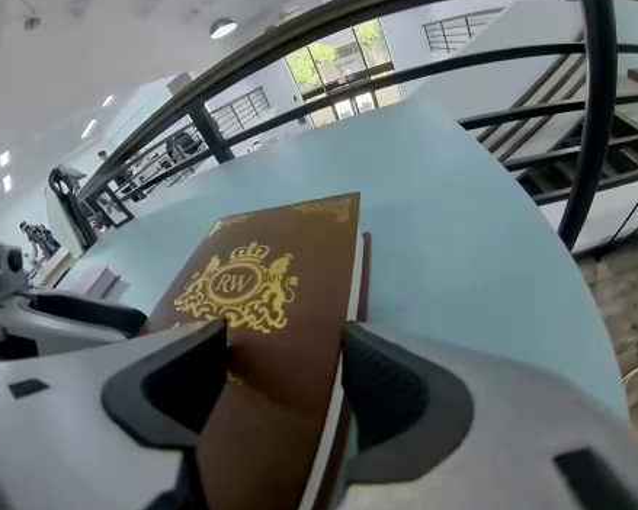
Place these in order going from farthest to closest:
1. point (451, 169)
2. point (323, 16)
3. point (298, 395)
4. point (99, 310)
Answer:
1. point (323, 16)
2. point (451, 169)
3. point (99, 310)
4. point (298, 395)

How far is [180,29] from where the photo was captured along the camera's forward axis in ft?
8.510

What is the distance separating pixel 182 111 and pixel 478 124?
0.963m

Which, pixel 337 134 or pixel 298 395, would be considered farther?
pixel 337 134

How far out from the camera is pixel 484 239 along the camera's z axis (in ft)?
0.492

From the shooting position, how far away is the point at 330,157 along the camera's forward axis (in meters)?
0.335

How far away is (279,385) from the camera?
10.9 cm

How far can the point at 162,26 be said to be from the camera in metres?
2.194

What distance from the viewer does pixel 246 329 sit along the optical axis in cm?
12.5

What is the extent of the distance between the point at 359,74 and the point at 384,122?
7.140 m

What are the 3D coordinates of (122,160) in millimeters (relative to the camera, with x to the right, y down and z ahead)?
(-955, -431, 740)

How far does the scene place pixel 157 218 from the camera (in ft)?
1.540

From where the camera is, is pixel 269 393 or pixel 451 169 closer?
pixel 269 393

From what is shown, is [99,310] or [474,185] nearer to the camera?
[99,310]

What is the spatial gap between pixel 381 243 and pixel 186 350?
159 mm

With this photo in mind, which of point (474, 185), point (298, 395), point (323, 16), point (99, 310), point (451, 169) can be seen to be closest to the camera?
point (298, 395)

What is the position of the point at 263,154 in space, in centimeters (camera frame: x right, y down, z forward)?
(-13.5, -24.9, 49.3)

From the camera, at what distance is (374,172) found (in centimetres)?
26.1

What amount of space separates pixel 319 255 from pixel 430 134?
270mm

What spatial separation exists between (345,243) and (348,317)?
4.5cm

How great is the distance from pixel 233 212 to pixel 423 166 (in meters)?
0.278

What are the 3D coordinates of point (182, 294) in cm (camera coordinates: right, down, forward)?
(-10.1, 3.3, 14.7)

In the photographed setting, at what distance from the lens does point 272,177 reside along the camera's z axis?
1.196 feet
